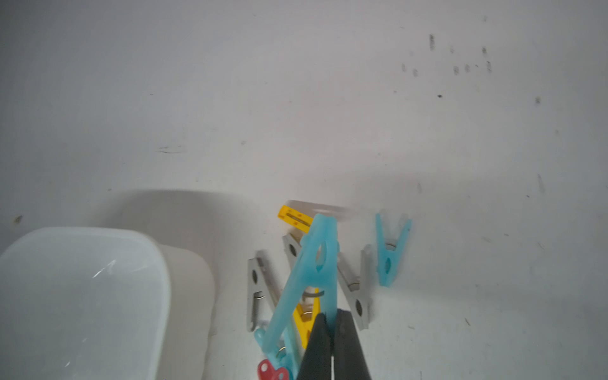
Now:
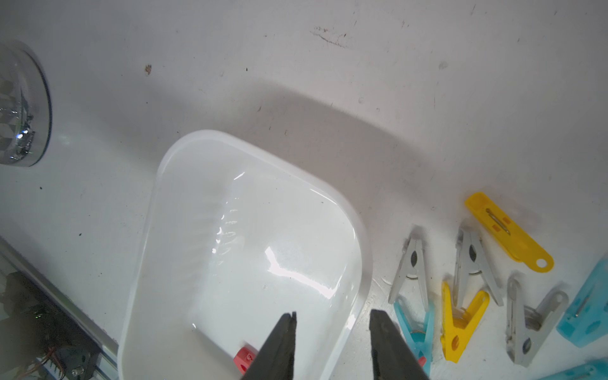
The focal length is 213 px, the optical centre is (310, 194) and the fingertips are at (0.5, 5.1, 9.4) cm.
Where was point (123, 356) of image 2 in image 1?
out of view
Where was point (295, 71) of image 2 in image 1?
[148, 177]
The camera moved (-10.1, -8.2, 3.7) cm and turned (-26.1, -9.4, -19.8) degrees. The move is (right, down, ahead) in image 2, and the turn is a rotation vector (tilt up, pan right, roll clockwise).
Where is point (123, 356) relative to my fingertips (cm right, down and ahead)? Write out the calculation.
Match in image 1: out of view, so can't triangulate
Depth by eye ≈ 19.0 cm
Right of the camera ≈ -16.9 cm
Down from the camera ≈ 13.5 cm
Offset = (right, down, depth) - fingertips = (-16.9, 13.5, 19.0) - (0.5, 5.1, 9.4) = (-17.4, 8.4, 9.6) cm
Between the fingers? no
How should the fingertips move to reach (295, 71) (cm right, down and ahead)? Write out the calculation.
Match in image 1: (148, 177)
Lens distortion: small
Corrected for the turn = (148, 177) rotated by (26.1, 9.4, 19.8) degrees = (204, 20)
Disparity in x = 204 - 295 = -91 px
Pixels from centre = 204 - 310 = -106 px
Depth = (focal length * move right - pixels from centre * move ahead) / disparity = (213 * (-10.1) - (-106) * 3.7) / (-91) = (-2151.3 - (-392.2)) / (-91) = -1759.1 / (-91) = 19.3 cm
Right of the camera ≈ -1.4 cm
Down from the camera ≈ -10.4 cm
Offset = (right, down, depth) - fingertips = (-1.4, -10.4, 19.3) - (0.5, 5.1, 9.4) = (-1.9, -15.5, 9.9) cm
Between the fingers? no
